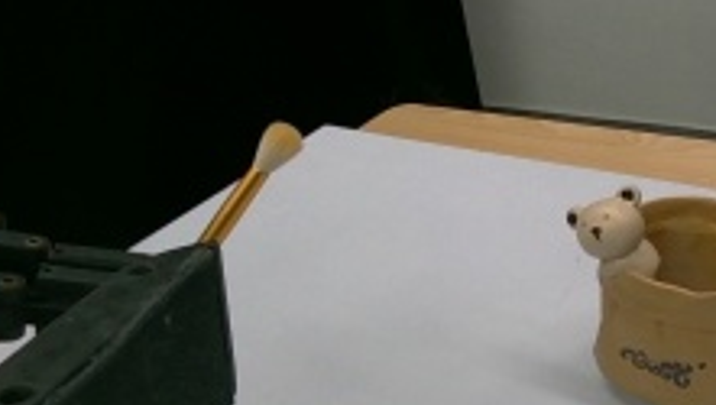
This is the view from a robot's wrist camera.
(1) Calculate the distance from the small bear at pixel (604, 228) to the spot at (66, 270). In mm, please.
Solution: 192 mm
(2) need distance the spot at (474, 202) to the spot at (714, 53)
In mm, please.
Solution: 1187 mm
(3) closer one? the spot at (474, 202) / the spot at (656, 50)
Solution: the spot at (474, 202)
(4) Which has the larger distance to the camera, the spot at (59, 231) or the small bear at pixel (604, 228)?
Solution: the spot at (59, 231)
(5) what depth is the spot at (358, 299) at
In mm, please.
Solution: 450 mm
